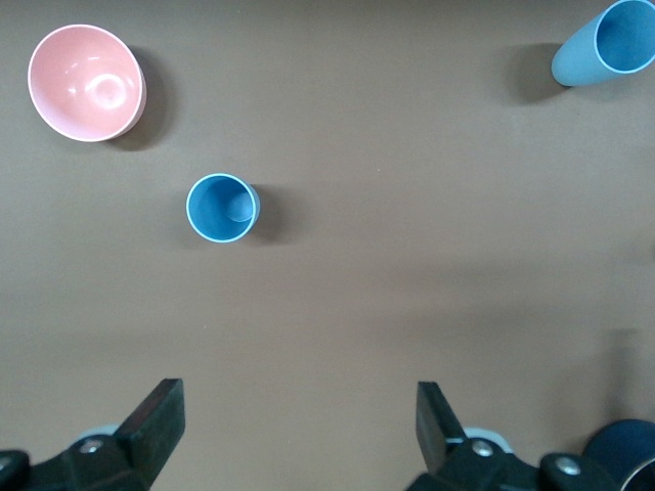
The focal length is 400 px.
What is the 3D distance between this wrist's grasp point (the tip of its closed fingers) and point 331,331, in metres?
0.426

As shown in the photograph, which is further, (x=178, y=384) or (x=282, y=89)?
(x=282, y=89)

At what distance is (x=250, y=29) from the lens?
521 mm

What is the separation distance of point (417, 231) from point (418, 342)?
166 millimetres

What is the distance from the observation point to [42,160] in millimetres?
538

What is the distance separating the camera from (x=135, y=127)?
1.755ft

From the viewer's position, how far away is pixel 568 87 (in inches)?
21.33

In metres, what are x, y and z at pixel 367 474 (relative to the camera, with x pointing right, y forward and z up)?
(0.060, 0.621, -0.359)

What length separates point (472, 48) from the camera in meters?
0.531

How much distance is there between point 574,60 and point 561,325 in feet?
1.209

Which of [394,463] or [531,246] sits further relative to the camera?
[394,463]

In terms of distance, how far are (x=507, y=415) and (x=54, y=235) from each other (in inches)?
28.47

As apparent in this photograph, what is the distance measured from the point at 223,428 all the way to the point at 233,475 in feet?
0.270

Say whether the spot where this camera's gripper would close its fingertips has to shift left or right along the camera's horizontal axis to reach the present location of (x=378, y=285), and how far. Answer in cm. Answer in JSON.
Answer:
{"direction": "right", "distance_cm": 8.0}

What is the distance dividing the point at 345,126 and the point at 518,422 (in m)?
0.524

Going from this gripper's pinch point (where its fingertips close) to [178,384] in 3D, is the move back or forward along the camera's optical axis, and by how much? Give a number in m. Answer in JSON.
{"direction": "back", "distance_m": 0.020}

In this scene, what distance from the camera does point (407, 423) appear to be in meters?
0.610

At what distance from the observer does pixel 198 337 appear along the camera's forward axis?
0.581m

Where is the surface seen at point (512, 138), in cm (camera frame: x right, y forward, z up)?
(25.4, 55.0, 15.2)

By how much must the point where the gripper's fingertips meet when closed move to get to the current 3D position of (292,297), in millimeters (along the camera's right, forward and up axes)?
(-44, 411, -13)

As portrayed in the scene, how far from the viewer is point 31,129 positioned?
532mm

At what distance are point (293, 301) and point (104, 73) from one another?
39.4 cm

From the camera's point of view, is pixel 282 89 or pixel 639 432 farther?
pixel 639 432

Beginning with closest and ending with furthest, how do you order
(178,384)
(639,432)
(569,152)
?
(178,384)
(569,152)
(639,432)

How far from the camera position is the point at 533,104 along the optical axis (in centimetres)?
54.4

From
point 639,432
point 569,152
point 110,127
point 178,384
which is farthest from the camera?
point 639,432

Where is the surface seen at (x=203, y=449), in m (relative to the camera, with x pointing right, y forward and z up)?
(-0.196, 0.608, -0.314)
